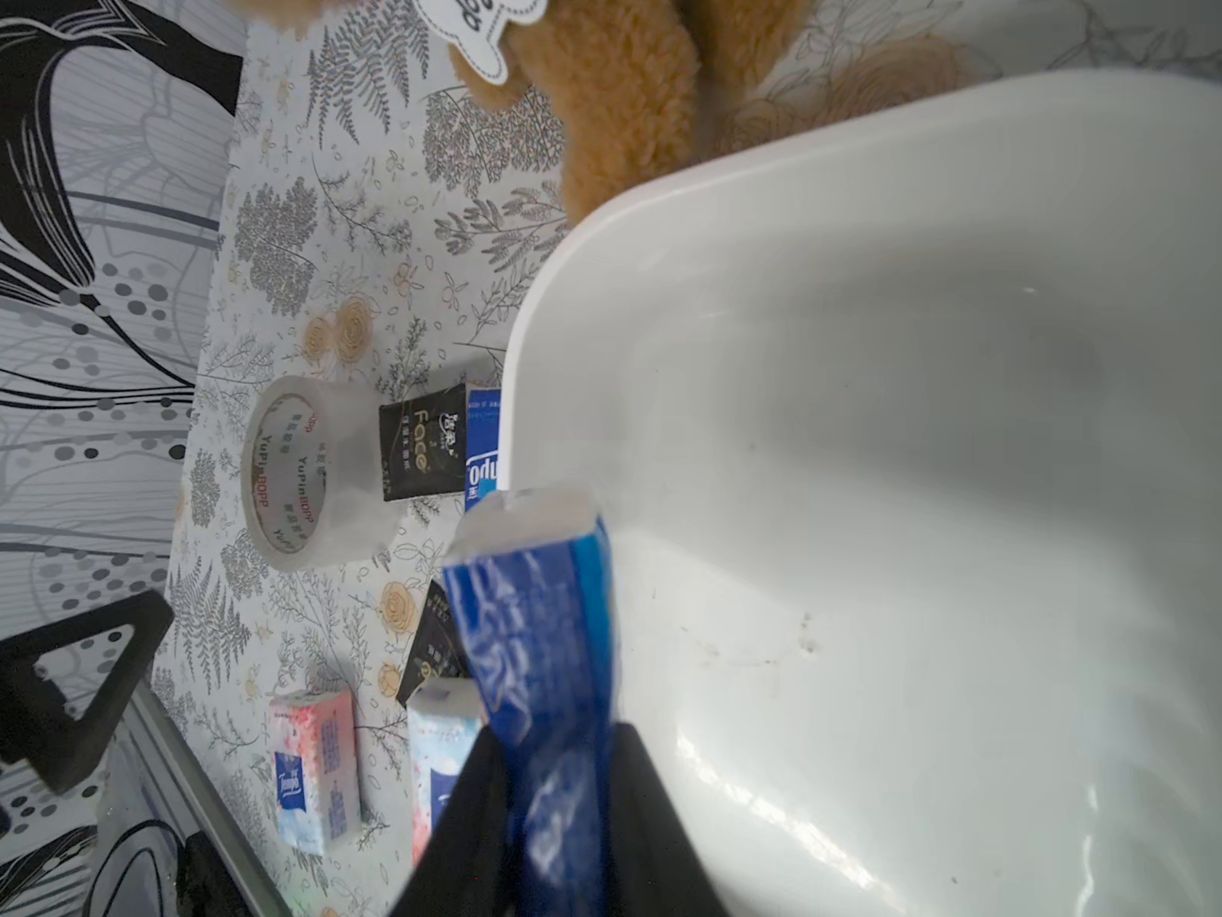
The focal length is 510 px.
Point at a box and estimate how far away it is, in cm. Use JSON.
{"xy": [311, 720], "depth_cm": 28.7}
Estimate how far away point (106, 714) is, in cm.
21.4
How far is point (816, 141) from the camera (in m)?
0.112
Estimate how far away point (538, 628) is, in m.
0.077
